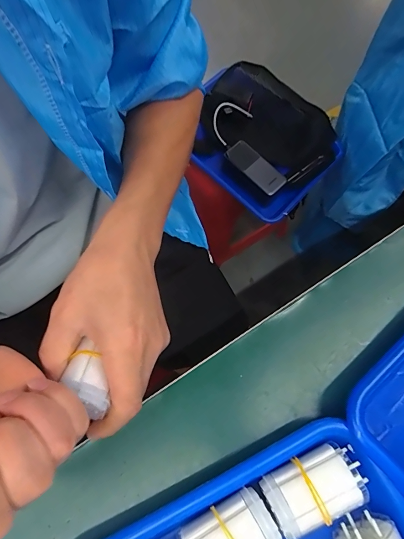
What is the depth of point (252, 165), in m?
0.666
